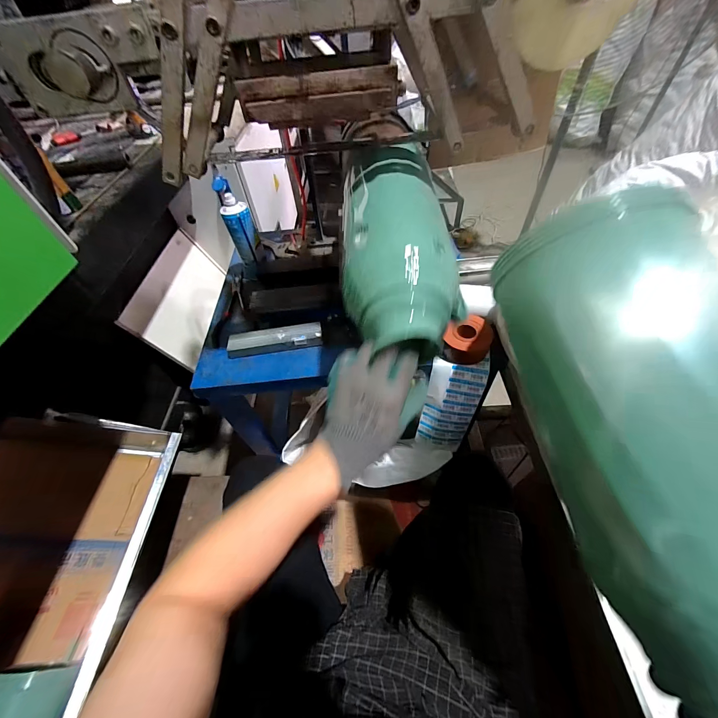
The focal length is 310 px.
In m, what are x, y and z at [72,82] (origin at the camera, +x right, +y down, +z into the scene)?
(-0.269, -0.259, 0.289)

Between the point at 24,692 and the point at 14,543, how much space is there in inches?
13.43

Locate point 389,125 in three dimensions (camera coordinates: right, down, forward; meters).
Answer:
(0.057, -0.432, 0.572)

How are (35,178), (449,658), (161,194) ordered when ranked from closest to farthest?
(449,658) → (35,178) → (161,194)

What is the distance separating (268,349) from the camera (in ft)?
2.167

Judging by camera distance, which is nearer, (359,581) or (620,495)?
(620,495)

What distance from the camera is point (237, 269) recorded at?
880mm

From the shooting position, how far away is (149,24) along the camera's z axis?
11.46 inches

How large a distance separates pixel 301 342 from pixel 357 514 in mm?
585

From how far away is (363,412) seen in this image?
0.318 meters

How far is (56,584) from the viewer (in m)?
0.723

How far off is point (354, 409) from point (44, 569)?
1059 mm

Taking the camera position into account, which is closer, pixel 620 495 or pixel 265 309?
pixel 620 495

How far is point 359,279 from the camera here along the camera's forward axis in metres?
0.348

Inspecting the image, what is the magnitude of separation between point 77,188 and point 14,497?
2.774 ft

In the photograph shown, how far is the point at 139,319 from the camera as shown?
1005 mm

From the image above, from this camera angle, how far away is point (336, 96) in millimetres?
377

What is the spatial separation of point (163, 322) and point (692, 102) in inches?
86.07

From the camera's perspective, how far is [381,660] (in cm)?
41.2

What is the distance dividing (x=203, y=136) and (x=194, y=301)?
1.022 metres

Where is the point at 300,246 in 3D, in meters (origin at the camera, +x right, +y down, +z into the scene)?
(-0.175, -0.339, 0.928)

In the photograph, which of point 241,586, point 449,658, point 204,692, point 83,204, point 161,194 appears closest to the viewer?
point 204,692

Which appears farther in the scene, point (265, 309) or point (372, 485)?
point (372, 485)
